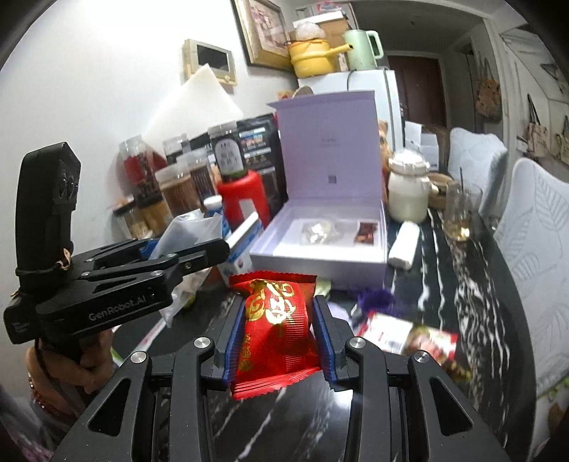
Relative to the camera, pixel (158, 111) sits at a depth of 0.421 m.
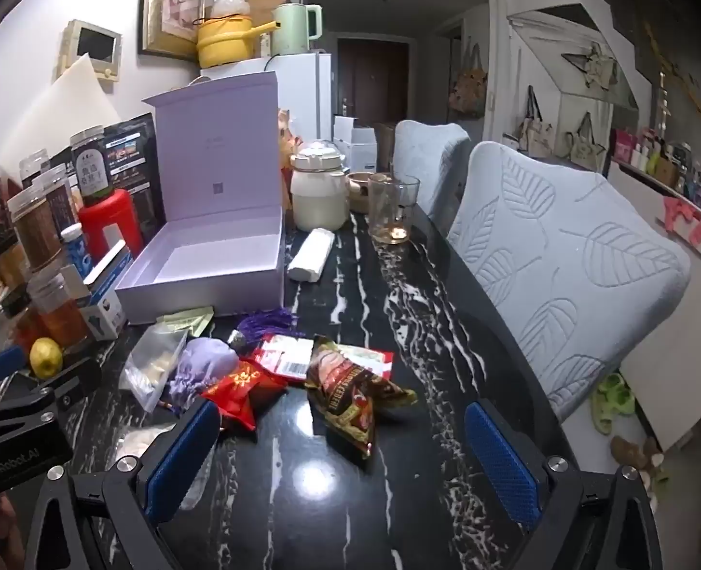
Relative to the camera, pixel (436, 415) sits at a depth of 0.239 m.
